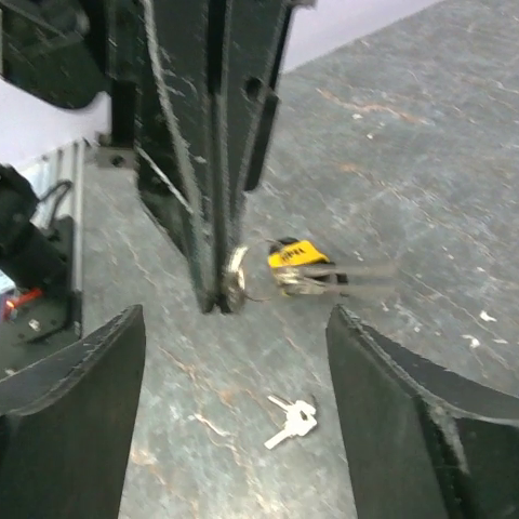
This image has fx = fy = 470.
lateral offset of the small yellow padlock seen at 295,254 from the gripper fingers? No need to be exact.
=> 2 inches to the right
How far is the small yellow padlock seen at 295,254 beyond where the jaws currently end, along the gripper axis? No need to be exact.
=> 8 inches
